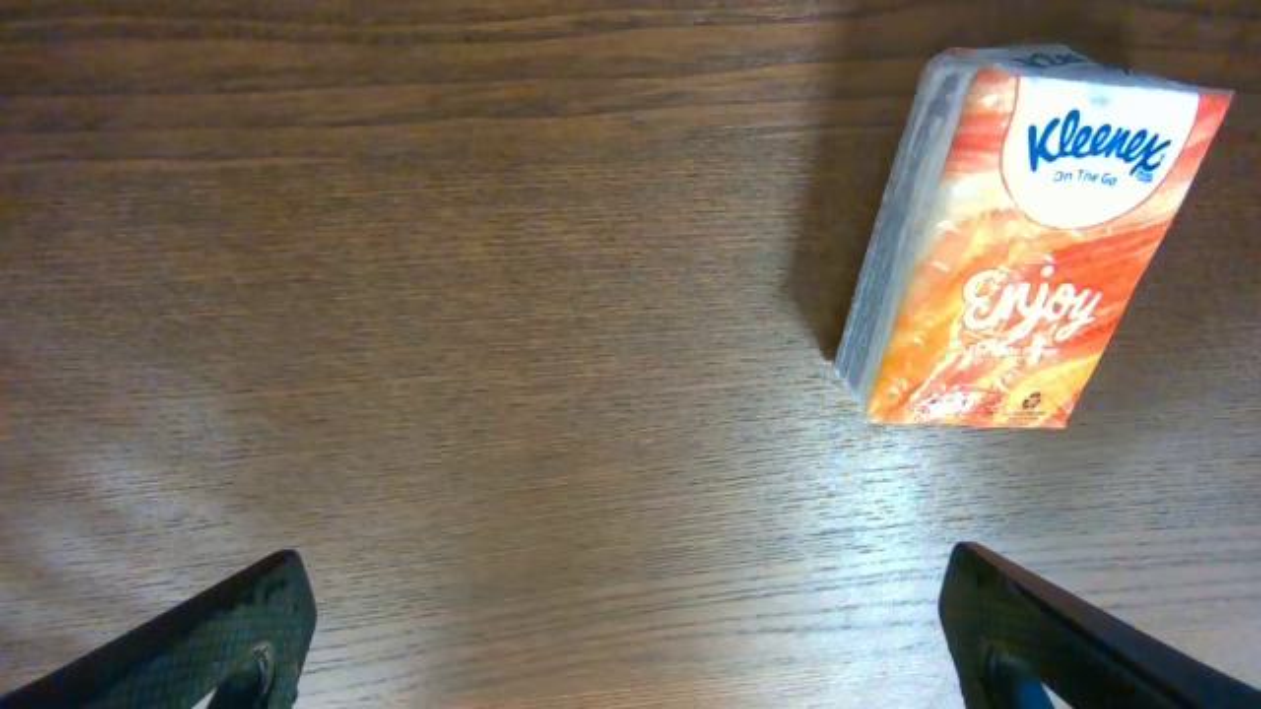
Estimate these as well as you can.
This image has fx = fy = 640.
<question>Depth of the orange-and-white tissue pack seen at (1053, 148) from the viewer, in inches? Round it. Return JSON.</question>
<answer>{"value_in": 4}</answer>
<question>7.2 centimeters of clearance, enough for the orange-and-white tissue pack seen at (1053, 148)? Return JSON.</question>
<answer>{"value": true}</answer>
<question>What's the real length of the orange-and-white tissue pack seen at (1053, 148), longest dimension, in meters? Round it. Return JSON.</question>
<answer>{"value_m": 0.08}</answer>
